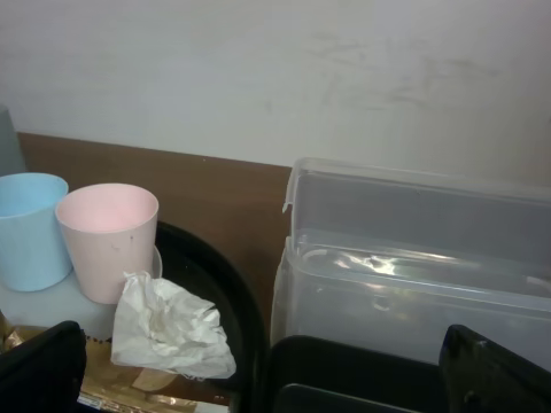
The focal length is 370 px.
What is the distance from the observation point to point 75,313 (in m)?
0.305

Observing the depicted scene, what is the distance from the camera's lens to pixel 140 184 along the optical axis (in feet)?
1.734

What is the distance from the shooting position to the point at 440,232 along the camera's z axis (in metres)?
0.403

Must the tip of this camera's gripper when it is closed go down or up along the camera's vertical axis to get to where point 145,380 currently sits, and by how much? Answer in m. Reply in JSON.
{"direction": "down", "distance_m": 0.069}

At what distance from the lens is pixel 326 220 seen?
419 millimetres

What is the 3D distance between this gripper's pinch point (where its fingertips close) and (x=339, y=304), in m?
0.158

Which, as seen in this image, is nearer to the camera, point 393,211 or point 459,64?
point 393,211

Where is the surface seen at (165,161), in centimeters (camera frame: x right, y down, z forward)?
(-18.0, -7.5, 60.5)

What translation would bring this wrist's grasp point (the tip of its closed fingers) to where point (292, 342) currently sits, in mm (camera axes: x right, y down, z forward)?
(15, 59, 161)

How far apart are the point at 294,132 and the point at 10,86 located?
19.43 inches

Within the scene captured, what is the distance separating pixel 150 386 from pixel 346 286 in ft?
0.430

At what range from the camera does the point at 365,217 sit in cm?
40.6

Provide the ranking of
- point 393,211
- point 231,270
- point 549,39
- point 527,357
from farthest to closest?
point 549,39 → point 393,211 → point 231,270 → point 527,357

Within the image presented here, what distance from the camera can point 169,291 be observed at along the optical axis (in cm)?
25.1

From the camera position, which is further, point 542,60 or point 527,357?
point 542,60

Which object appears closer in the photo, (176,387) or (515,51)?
(176,387)

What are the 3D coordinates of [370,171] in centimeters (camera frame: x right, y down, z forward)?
(9.6, -3.6, 38.4)

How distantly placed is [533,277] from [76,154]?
0.652m

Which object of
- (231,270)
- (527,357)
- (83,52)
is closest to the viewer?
(527,357)

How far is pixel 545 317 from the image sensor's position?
0.750 ft

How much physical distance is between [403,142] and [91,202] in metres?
0.466

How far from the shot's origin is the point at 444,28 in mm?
508

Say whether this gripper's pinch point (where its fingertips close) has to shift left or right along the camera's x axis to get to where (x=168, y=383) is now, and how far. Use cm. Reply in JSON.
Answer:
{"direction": "left", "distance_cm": 6.0}

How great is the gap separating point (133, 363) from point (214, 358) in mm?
47

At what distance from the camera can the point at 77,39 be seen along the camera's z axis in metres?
0.568

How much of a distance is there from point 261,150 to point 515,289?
1.314 feet

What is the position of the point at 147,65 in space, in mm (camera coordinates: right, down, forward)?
(-202, -221, 576)
